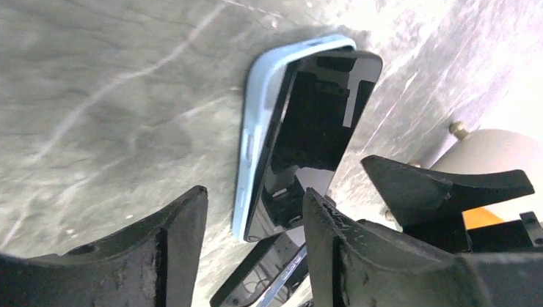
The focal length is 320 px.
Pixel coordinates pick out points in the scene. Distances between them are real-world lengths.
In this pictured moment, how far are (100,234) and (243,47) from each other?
11.4 cm

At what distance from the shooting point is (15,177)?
0.362 feet

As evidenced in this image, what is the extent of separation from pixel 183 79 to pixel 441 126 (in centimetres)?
47.3

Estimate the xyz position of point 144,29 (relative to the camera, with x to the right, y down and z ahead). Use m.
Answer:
(-0.045, -0.044, 0.110)

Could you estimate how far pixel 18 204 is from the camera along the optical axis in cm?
11.7

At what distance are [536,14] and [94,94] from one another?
0.609 m

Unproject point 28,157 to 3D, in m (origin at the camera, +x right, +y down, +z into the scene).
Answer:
(-0.086, 0.002, 0.109)

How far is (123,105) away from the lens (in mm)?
122

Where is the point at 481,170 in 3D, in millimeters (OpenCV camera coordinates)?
(302, 24, 455)

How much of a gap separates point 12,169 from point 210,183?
98 millimetres

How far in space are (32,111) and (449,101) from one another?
47.4 cm

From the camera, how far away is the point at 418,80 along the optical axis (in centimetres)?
31.4

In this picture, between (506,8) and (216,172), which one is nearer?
(216,172)

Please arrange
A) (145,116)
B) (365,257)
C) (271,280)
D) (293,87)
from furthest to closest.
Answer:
(271,280), (293,87), (145,116), (365,257)

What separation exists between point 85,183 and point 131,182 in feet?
0.068

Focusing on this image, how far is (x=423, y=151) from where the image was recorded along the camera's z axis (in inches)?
20.27

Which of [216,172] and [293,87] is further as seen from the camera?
[216,172]

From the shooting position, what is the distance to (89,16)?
0.097m

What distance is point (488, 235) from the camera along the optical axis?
24.0 cm

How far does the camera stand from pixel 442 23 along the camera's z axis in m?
0.274

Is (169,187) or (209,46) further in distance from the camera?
(169,187)

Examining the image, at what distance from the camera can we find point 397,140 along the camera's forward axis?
0.386 meters

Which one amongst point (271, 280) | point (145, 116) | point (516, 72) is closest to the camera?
point (145, 116)
